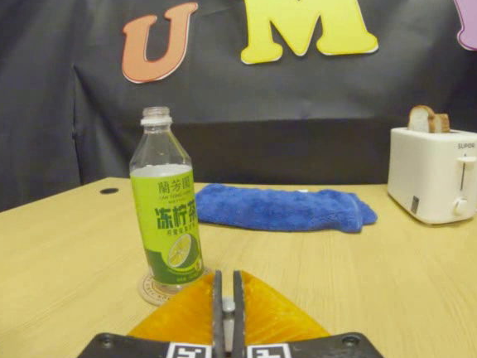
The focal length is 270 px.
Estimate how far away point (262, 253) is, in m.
0.362
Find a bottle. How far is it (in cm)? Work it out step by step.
Position in the image: (160, 164)
Edge pixels: (135, 204), (193, 195)
Span in the image = sqrt((193 - 135)**2 + (204 - 195)**2) = 59 px
Physical span ~ 5.2 cm
Distance = focal length * physical span / span in the image = 270 * 5.2 / 59 = 23.8 cm
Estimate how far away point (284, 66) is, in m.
0.629
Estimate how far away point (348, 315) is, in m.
0.206
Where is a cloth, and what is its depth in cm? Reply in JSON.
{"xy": [230, 205], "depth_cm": 53.6}
